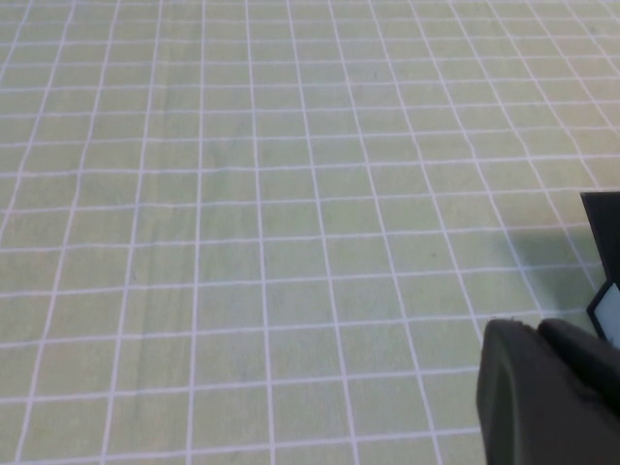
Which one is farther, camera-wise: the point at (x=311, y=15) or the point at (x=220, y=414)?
the point at (x=311, y=15)
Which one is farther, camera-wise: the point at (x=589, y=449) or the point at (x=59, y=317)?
the point at (x=59, y=317)
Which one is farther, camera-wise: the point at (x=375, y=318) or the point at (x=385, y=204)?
the point at (x=385, y=204)
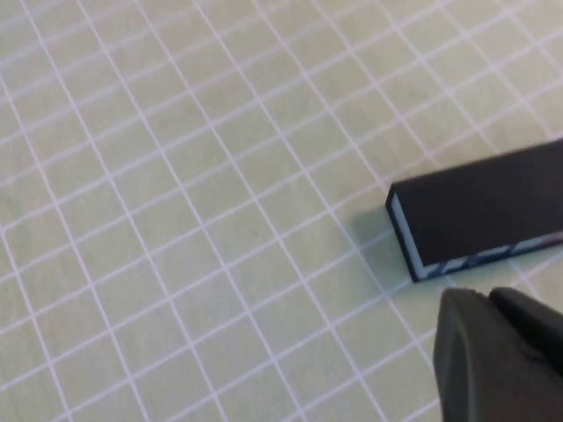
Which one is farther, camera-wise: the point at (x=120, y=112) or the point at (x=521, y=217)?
the point at (x=120, y=112)
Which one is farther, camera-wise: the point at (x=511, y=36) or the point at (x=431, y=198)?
the point at (x=511, y=36)
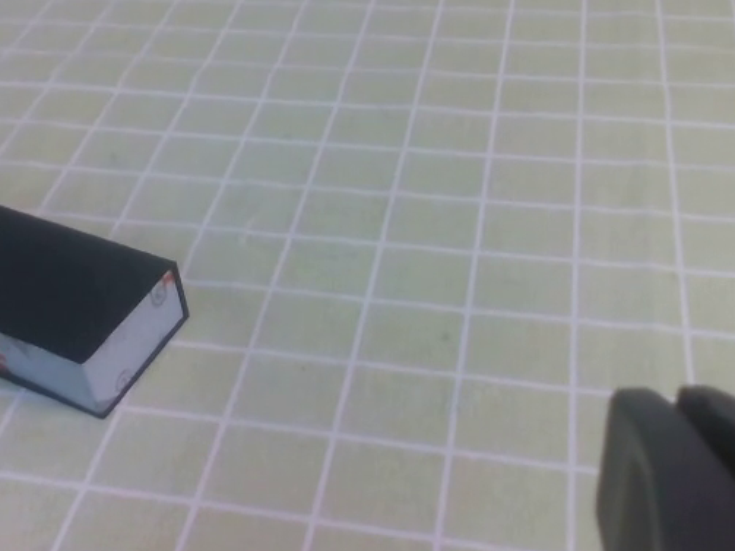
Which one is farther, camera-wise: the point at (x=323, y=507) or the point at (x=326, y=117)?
the point at (x=326, y=117)
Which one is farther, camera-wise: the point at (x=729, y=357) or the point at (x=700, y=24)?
the point at (x=700, y=24)
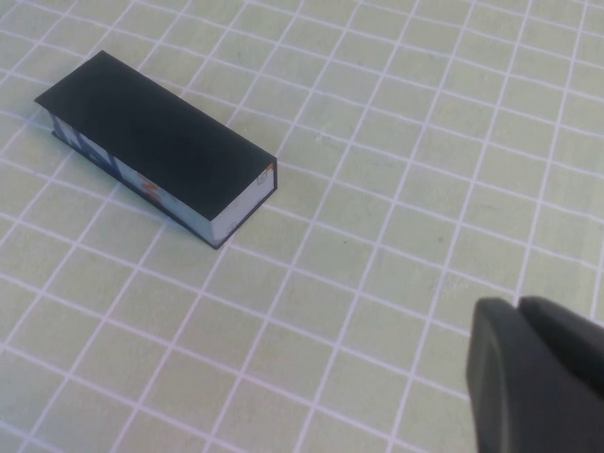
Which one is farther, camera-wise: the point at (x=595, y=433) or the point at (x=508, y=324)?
the point at (x=508, y=324)
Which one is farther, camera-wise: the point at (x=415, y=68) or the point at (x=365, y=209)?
the point at (x=415, y=68)
